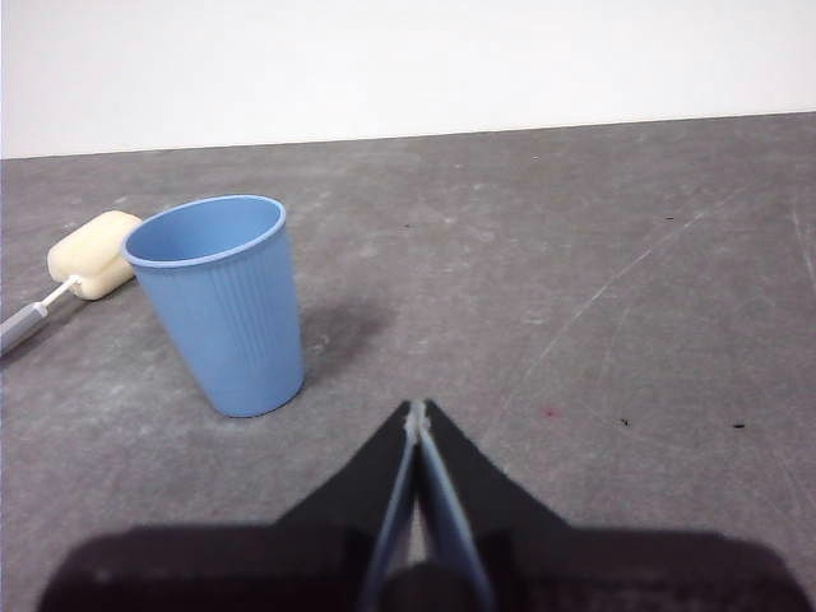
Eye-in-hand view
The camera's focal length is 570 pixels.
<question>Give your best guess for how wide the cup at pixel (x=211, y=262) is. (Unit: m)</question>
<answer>0.066m.</answer>
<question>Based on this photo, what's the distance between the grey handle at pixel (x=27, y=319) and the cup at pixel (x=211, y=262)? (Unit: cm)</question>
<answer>25.2cm.</answer>
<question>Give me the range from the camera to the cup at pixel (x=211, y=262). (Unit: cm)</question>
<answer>25.2cm.</answer>
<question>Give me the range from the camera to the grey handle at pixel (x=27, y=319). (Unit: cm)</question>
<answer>41.5cm.</answer>
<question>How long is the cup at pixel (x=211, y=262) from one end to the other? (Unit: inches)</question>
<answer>4.8in.</answer>
